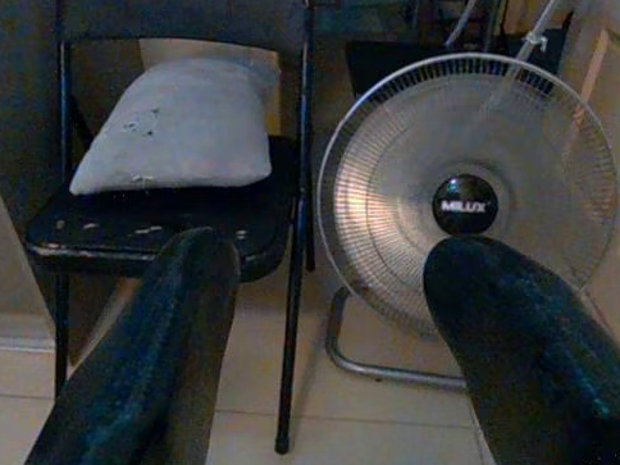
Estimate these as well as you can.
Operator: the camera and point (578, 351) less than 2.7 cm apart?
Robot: no
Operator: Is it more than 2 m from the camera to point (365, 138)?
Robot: no
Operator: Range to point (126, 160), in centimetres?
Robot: 69.3
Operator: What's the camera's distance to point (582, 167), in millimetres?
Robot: 730
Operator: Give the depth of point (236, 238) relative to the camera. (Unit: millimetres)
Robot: 680
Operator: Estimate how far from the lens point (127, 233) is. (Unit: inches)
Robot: 27.2
